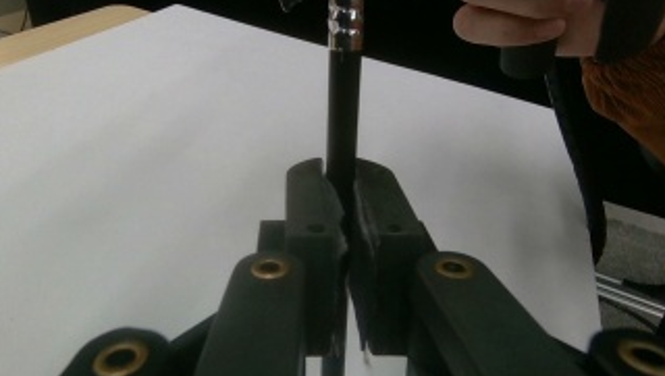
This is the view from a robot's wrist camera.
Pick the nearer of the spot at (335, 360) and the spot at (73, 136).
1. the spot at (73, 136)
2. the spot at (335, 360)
2
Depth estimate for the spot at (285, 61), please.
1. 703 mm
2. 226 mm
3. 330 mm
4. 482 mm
4
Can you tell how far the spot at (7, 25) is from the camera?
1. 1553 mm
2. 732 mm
1
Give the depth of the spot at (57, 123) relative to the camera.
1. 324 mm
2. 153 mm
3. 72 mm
1
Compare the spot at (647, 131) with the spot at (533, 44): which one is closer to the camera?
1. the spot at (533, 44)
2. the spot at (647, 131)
1
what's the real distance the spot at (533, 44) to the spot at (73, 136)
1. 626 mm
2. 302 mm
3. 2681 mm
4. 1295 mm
2
